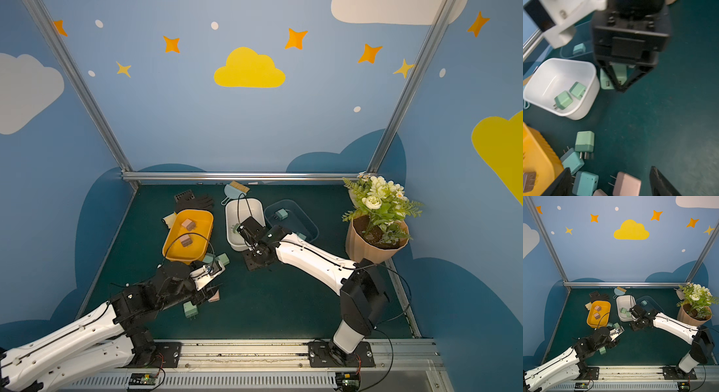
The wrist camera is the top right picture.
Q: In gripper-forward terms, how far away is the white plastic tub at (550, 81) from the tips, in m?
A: Around 0.346 metres.
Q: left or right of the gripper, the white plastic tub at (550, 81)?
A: Left.
